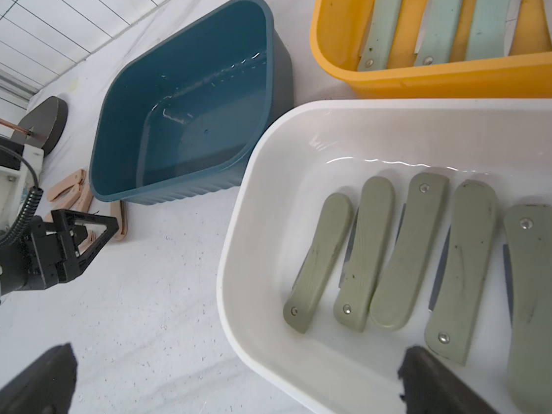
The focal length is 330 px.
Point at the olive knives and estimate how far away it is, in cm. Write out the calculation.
Location: (406, 247)
Endpoints: (385, 328), (435, 174)
Span in the image = √((435 - 385)² + (328 - 174)²) = 162 px
Actual span ≈ 9.8 cm
Distance = focal length × actual span / span in the image = 330 × 9.8 / 162 = 20.0 cm
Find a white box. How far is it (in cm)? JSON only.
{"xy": [288, 124], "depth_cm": 24.0}
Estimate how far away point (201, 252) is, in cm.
33.2
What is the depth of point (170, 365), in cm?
31.3
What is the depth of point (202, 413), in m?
0.279
